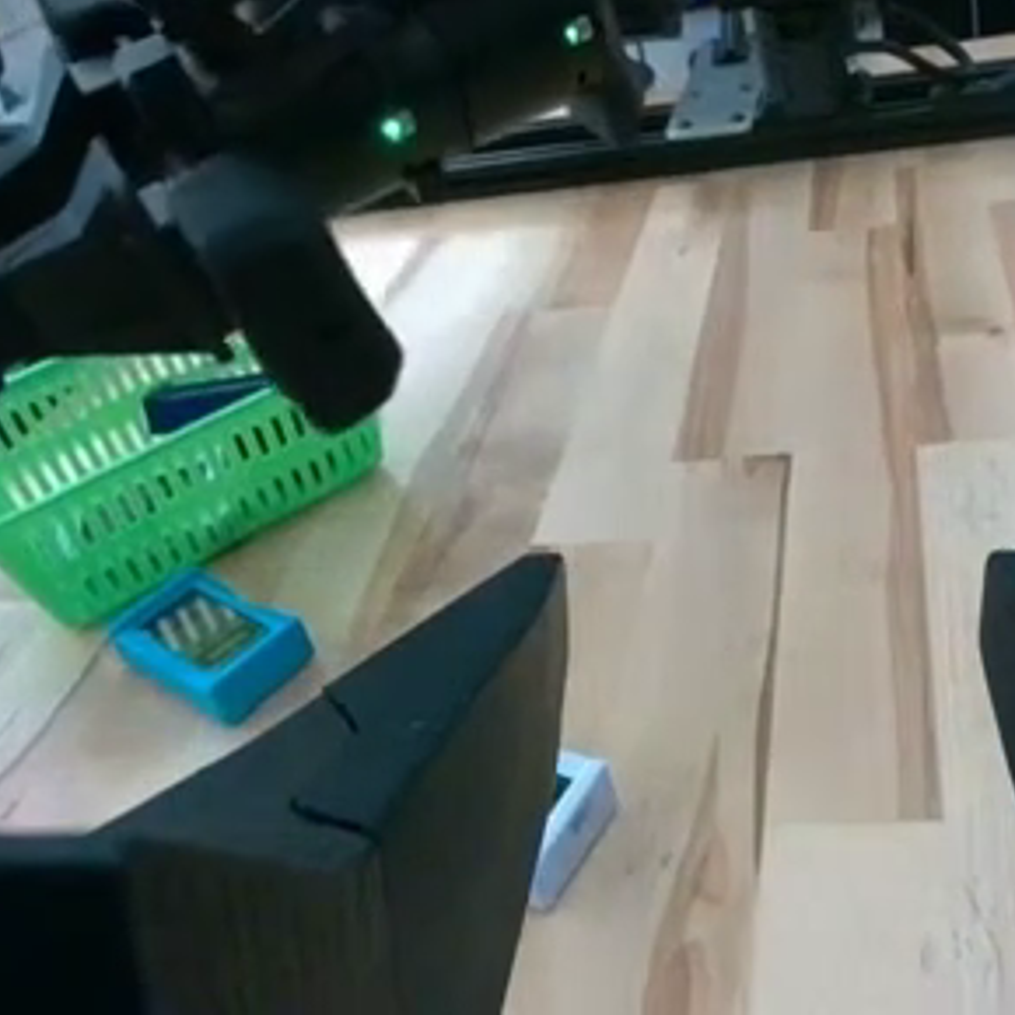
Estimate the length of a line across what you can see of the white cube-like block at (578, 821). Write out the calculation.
Actual span ≈ 2.9 cm
Endpoints: (565, 886), (591, 762)
Span in pixels = √((591 − 565)² + (886 − 762)²) = 127 px
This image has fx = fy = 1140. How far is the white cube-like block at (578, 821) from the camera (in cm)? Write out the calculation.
Distance = focal length × actual span / span in pixels = 1140 × 2.9 / 127 = 26.0 cm
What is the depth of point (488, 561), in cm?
37.9
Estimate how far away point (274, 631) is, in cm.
34.2
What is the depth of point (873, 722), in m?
0.293
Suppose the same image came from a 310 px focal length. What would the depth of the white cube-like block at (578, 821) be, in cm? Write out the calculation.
Distance = focal length × actual span / span in pixels = 310 × 2.9 / 127 = 7.1 cm
